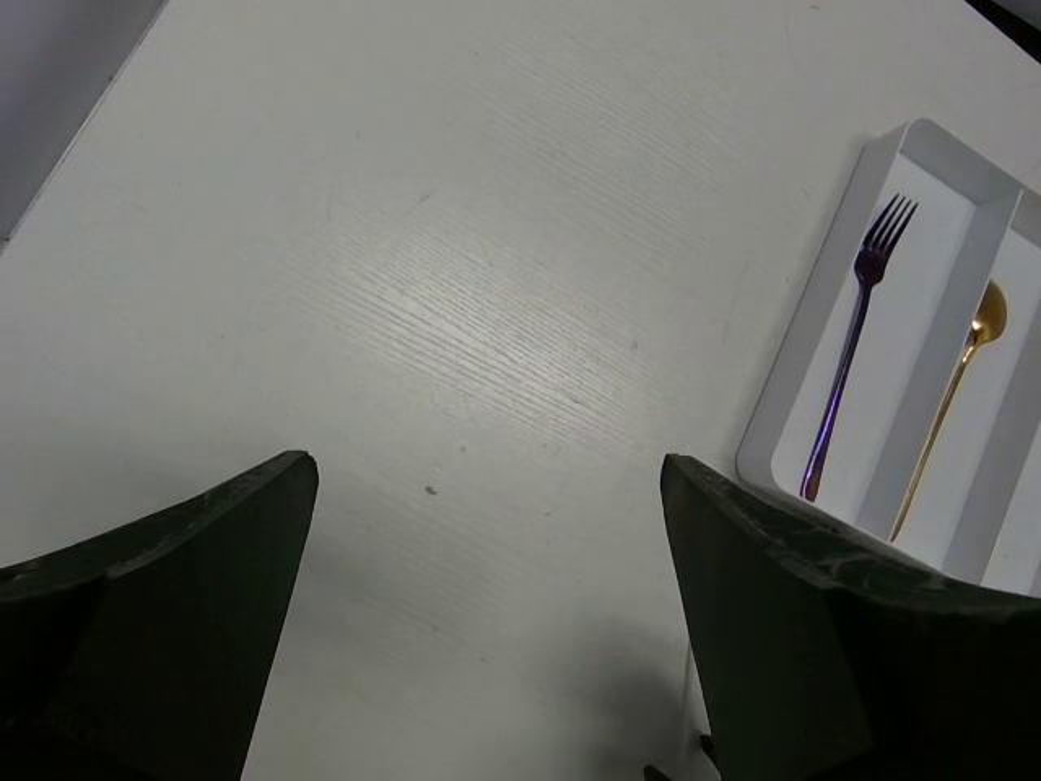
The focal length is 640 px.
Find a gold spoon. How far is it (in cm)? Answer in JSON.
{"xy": [988, 324], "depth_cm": 44.8}
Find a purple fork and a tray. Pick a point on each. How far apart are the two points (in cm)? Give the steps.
Purple fork: at (880, 243), depth: about 43.6 cm
Tray: at (973, 235), depth: about 46.0 cm
Difference across the image: about 8.4 cm
Depth difference = 46.0 - 43.6 = 2.4 cm
Straight-line distance = sqrt(difference across the image^2 + depth difference^2) = sqrt(8.4^2 + 2.4^2) = 8.7 cm
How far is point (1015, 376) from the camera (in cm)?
46.6
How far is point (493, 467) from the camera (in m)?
0.377
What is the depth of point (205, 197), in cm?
34.3
